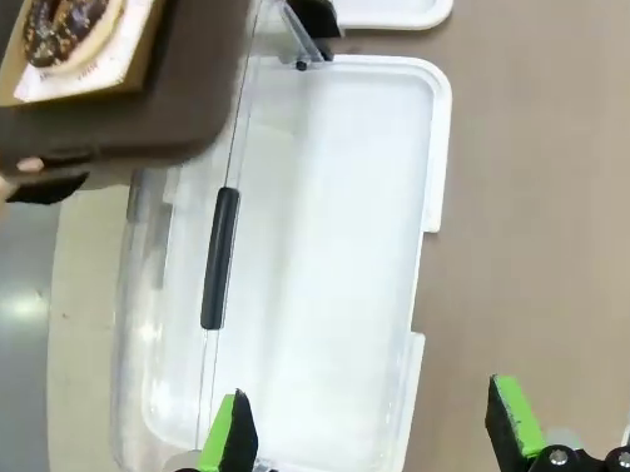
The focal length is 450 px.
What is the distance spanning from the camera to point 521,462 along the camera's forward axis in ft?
0.303

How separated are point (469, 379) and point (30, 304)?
6.126ft

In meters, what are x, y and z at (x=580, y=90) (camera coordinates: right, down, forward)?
(0.289, -0.164, 0.423)

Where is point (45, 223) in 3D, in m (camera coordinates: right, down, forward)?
(-1.135, -0.067, 1.685)

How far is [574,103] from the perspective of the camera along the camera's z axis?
424 mm

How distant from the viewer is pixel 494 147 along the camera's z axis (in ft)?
1.447

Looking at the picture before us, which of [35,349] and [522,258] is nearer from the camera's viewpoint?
[522,258]

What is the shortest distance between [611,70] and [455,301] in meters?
0.324

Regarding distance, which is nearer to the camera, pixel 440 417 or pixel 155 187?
pixel 155 187

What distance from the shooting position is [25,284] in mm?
1693

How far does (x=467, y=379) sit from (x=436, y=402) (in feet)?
0.131

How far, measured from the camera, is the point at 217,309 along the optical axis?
11.16 inches

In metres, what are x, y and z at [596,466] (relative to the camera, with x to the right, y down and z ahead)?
(0.068, 0.055, 0.084)

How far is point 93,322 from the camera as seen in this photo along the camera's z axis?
1.557 meters

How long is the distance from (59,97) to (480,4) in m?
0.445

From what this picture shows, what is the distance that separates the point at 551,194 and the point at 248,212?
0.324m

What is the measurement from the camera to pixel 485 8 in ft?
1.489

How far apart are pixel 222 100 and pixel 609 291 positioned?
0.413m

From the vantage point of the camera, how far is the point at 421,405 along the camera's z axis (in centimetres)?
43.7

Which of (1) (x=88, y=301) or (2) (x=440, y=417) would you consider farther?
(1) (x=88, y=301)

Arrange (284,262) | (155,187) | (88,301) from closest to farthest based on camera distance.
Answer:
(155,187) < (284,262) < (88,301)

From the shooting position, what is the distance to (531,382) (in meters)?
0.413

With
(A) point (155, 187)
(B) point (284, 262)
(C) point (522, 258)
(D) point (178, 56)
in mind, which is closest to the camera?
(D) point (178, 56)
